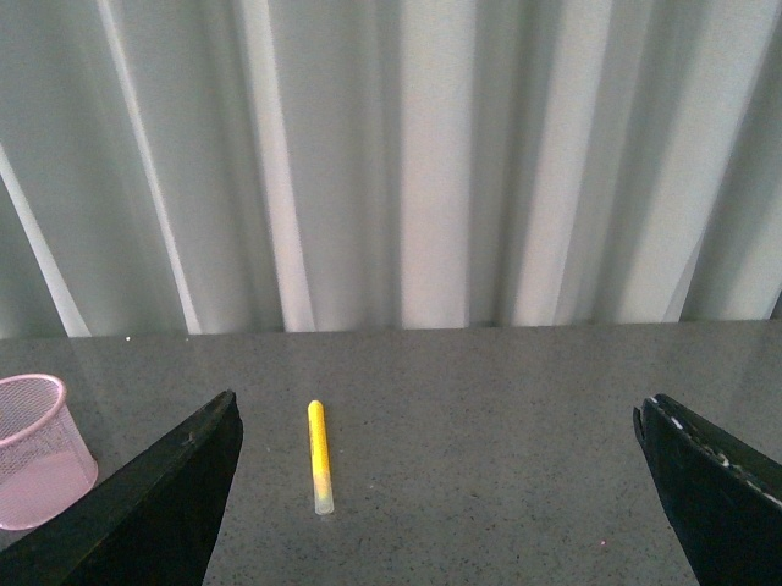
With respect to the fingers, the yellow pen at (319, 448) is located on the left.
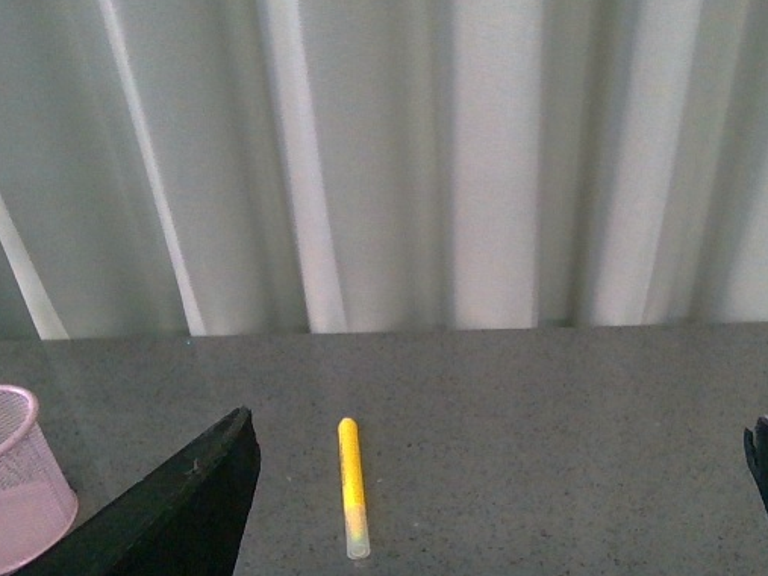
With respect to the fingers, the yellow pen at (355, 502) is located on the left.
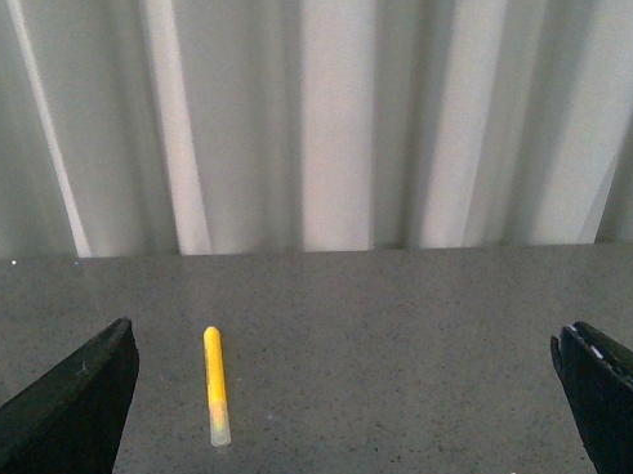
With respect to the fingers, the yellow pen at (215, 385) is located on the left.
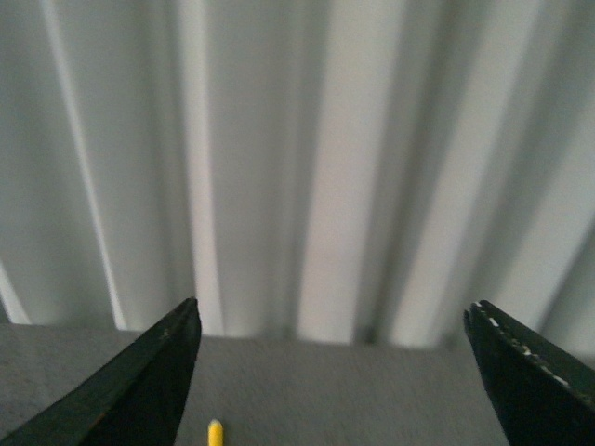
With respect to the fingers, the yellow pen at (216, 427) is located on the left.
